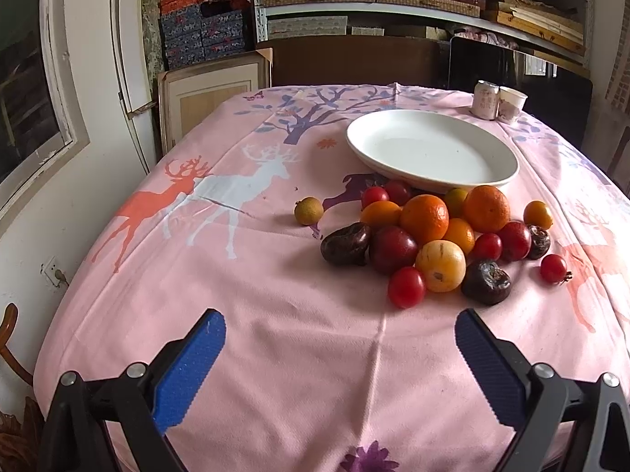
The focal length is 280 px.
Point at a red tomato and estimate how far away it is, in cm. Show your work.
Location: (407, 288)
Edges: (401, 268), (410, 307)
Apparent size = √((410 − 401)² + (307 − 268)²) = 40 px
Physical size ≈ 3.1 cm
Distance from the camera = focal length × physical size ÷ apparent size = 280 × 3.1 ÷ 40 = 21.7 cm
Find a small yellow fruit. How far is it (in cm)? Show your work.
Location: (309, 211)
Edges: (294, 216), (322, 206)
Apparent size = √((322 − 294)² + (216 − 206)²) = 30 px
Physical size ≈ 3.0 cm
Distance from the camera = focal length × physical size ÷ apparent size = 280 × 3.0 ÷ 30 = 28.0 cm
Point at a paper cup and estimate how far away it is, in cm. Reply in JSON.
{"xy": [511, 97], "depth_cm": 51.6}
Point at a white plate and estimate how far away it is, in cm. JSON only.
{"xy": [437, 153], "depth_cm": 40.1}
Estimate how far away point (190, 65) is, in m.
1.145
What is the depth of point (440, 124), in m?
0.455
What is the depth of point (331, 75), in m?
1.213
